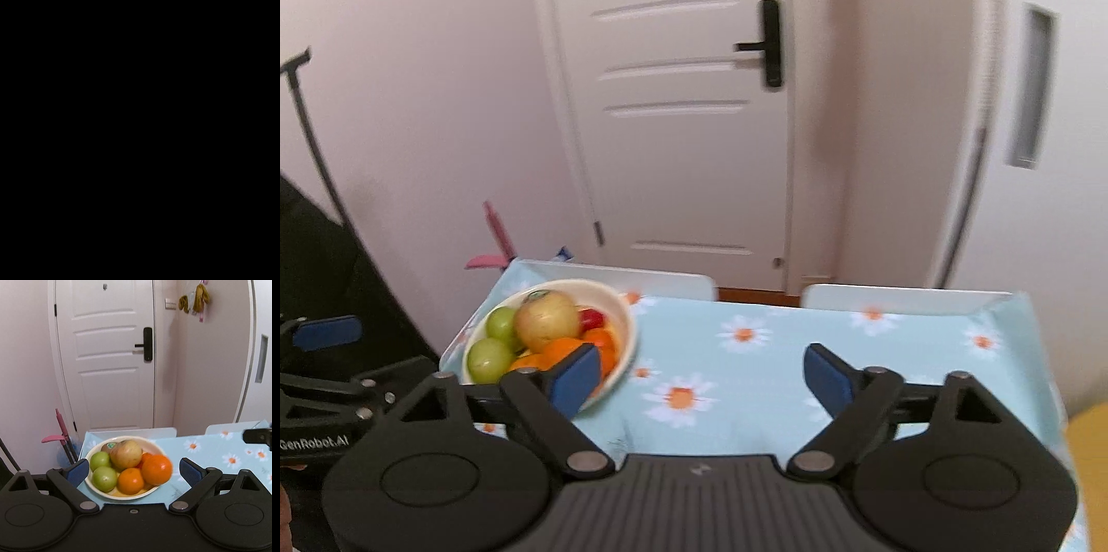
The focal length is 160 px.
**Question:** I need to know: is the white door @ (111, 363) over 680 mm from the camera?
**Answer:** Yes

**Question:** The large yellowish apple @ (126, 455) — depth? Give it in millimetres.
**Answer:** 320 mm

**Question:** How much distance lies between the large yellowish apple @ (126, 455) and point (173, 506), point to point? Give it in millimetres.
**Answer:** 269 mm

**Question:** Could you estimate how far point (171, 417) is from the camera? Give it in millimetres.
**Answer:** 1484 mm

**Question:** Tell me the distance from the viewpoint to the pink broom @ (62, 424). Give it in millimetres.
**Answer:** 532 mm

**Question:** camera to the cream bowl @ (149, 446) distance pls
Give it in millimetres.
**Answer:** 412 mm

